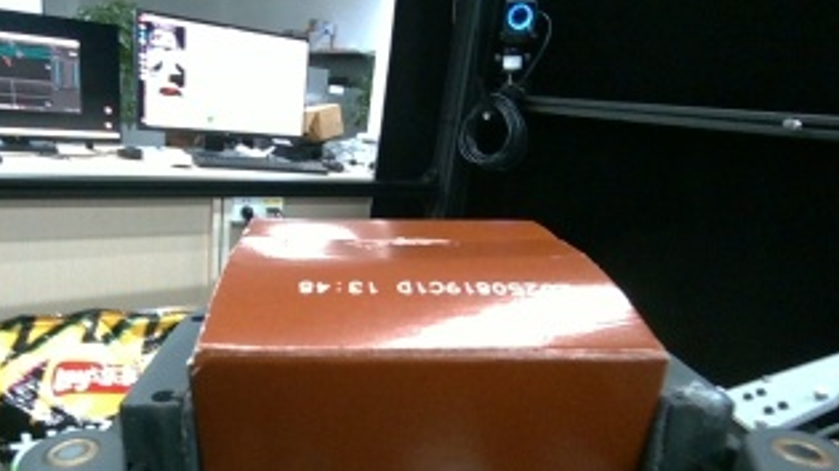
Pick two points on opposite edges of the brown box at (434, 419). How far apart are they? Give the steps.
Real size ~ 5.7 cm
Endpoints: (198, 419), (651, 419)
Size in pixels = 651 - 198 = 453 px
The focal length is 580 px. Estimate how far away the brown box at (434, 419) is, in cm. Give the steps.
Depth = focal length * real size / size in pixels = 580 * 5.7 / 453 = 7.3 cm
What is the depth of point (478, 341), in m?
0.069
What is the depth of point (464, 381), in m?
0.069
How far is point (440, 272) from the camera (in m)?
0.085
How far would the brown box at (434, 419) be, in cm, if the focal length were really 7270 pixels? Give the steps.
Depth = focal length * real size / size in pixels = 7270 * 5.7 / 453 = 91.5 cm
